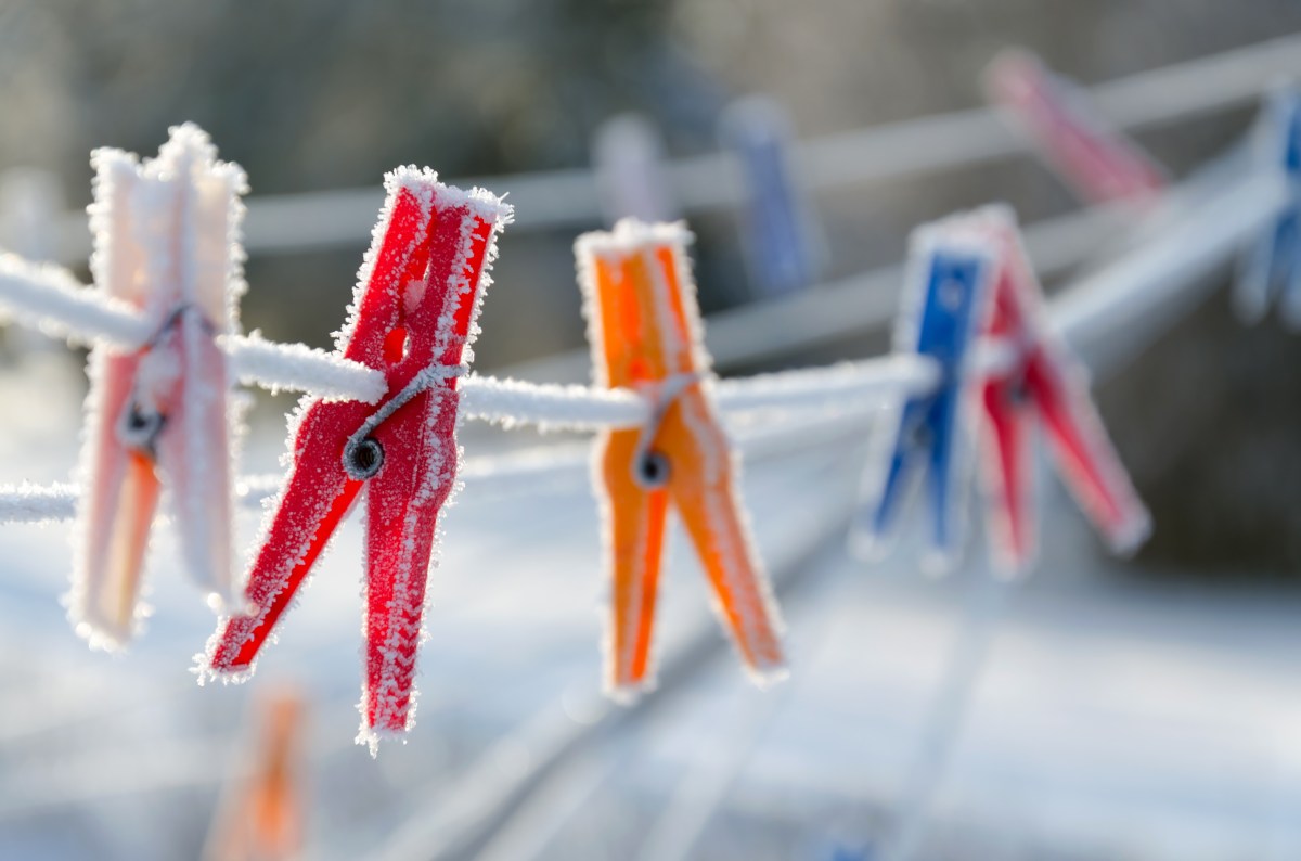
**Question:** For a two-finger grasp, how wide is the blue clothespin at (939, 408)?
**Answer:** 0.6 in.

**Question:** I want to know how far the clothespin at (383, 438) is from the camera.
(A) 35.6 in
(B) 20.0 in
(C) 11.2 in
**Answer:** (C)

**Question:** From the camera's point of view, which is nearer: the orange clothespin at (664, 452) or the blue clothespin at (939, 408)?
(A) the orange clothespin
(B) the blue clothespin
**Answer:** (A)

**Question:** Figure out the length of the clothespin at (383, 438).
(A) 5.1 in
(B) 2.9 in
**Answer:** (B)

